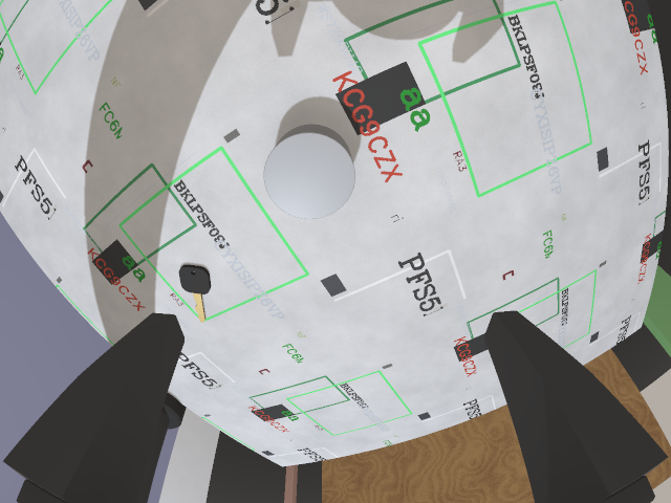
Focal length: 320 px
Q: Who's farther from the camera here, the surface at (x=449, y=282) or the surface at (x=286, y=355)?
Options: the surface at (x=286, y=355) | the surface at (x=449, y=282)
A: the surface at (x=286, y=355)
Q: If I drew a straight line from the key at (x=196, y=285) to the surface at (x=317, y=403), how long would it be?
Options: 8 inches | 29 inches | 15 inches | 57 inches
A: 8 inches
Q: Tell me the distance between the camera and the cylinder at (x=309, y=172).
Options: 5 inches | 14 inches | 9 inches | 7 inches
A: 7 inches
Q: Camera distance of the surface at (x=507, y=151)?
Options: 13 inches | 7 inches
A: 7 inches
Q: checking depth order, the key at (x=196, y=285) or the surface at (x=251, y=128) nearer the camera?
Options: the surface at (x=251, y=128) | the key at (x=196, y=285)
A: the surface at (x=251, y=128)
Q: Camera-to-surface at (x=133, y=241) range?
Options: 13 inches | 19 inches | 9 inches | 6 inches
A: 9 inches
